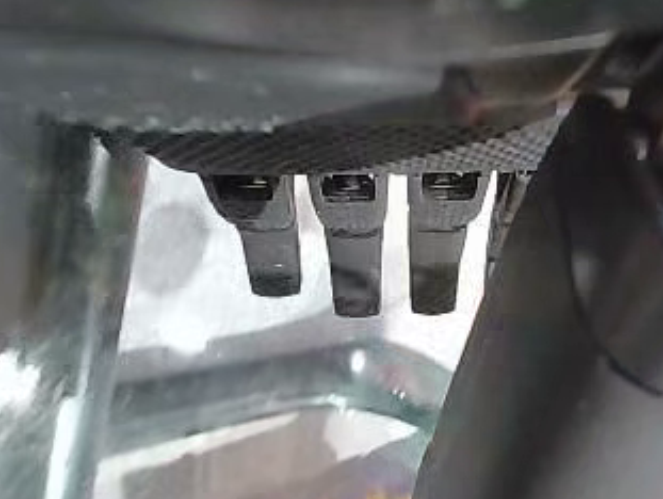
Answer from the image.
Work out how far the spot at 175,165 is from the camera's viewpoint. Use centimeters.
Around 10.1 cm
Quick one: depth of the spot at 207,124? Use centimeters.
Around 7.8 cm
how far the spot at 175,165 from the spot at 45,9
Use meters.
Around 0.043 m
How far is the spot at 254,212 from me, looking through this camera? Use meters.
Around 0.154 m
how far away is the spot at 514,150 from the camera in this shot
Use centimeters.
Around 8.8 cm
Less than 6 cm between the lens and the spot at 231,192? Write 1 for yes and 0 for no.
0
